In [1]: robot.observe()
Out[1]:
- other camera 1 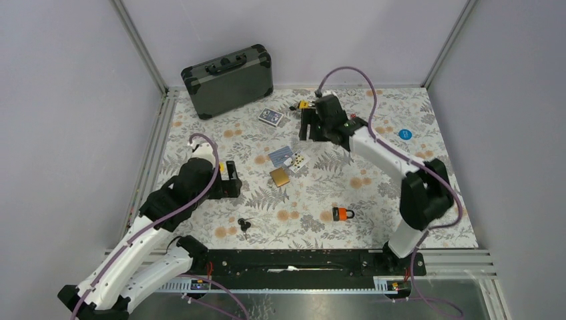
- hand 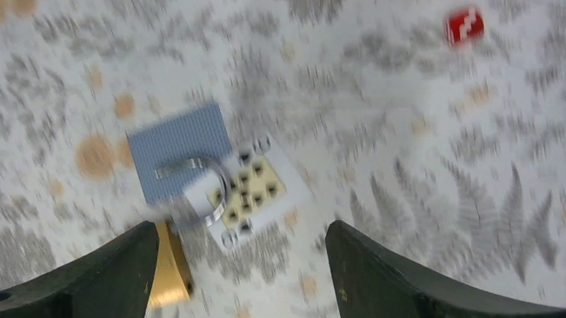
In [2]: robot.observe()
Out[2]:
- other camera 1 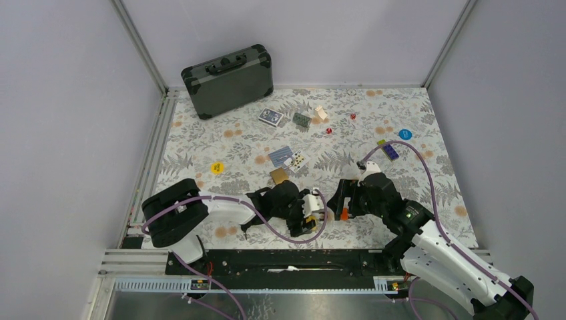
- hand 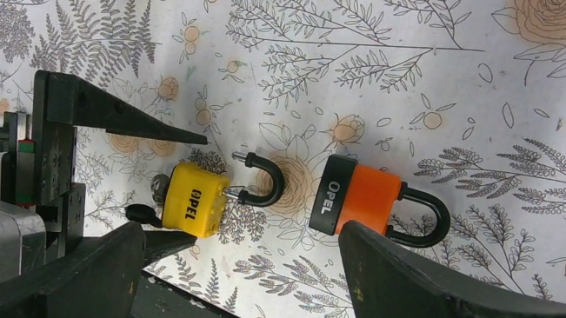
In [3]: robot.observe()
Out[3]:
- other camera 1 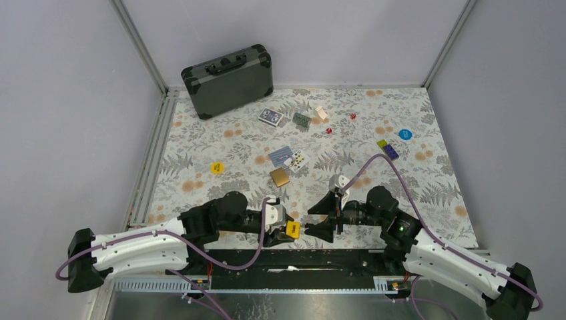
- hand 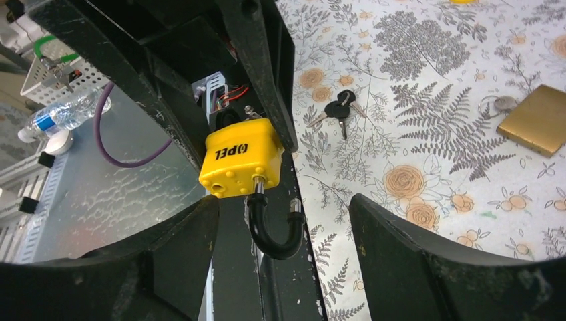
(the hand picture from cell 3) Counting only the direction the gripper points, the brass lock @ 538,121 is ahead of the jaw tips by 122 mm.
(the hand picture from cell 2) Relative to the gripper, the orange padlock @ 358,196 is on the right.
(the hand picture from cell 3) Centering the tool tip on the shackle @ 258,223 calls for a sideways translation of 13 mm to the left.
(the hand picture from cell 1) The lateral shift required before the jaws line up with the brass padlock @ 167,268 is 61 mm to the left.
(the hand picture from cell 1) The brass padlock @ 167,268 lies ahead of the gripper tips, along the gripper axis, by 58 mm.
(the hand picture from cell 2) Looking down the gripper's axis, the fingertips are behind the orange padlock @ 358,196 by 46 mm.
